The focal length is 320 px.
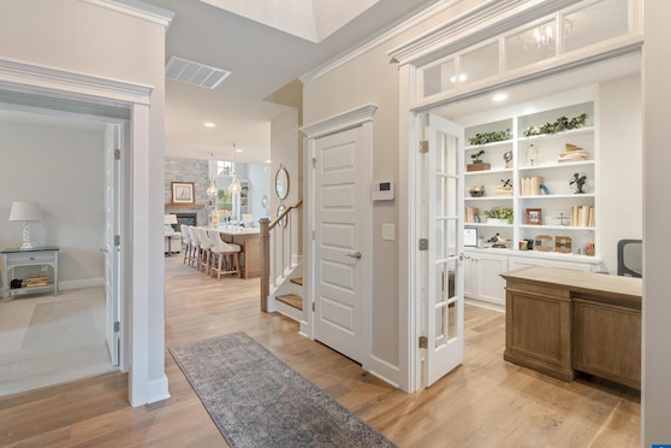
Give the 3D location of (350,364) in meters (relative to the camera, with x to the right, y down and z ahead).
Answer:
(0.12, 1.22, 2.88)

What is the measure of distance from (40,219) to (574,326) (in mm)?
6972

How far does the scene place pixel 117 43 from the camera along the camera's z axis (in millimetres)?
2058

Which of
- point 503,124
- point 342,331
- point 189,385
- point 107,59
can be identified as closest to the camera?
point 107,59

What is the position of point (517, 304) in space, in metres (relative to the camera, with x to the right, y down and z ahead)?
(1.58, 0.69, 2.90)

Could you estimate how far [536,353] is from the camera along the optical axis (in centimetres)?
280

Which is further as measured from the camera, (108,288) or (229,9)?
(108,288)

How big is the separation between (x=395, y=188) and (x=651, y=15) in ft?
5.03

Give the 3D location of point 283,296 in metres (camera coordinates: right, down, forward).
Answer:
(-0.71, 0.97, 4.36)

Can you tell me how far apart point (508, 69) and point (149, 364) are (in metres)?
2.97

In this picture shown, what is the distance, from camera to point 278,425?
2.03m

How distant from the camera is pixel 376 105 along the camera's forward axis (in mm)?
2582

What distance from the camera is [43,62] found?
1.83 metres

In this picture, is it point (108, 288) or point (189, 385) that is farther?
point (108, 288)

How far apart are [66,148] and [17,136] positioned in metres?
0.65

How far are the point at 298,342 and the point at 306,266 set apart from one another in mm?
766

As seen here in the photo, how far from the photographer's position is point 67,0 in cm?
189

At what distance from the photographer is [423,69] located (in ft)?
7.55

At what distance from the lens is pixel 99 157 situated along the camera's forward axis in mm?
5524

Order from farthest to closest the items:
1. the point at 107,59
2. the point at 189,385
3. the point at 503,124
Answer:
the point at 503,124 > the point at 189,385 > the point at 107,59

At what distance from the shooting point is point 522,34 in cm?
184

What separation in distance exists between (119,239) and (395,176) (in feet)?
7.58
